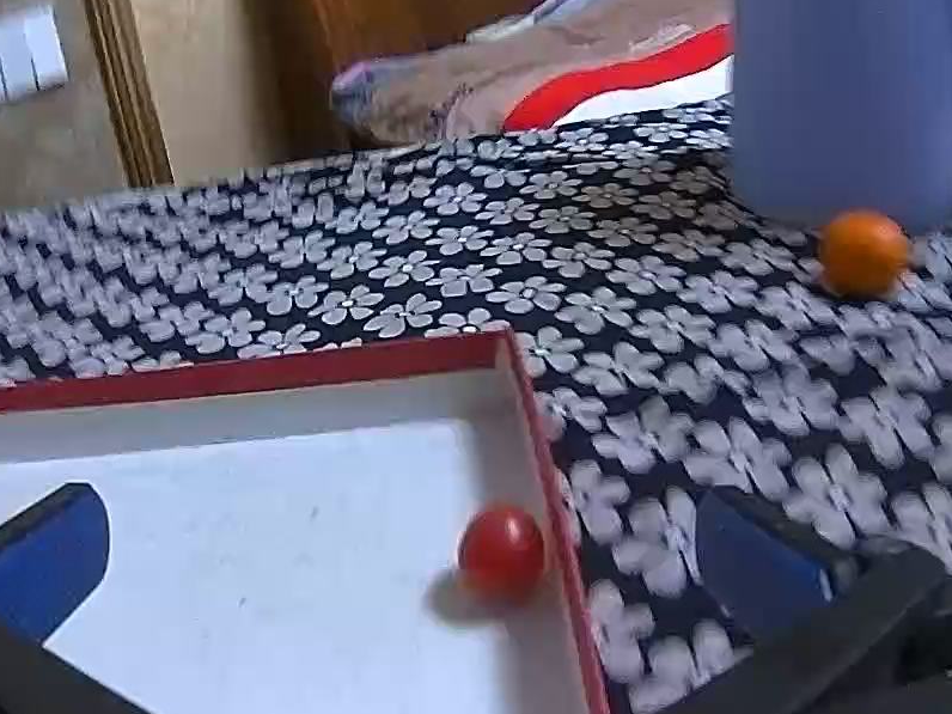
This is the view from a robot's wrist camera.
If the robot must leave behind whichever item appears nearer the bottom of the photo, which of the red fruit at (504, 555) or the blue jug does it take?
The blue jug.
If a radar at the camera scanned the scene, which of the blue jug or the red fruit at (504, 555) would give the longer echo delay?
The blue jug.
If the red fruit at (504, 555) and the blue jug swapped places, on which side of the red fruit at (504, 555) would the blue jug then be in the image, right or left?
Left.
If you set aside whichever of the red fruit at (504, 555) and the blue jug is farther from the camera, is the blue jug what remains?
No.
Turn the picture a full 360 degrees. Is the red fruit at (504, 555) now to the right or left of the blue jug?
Left.
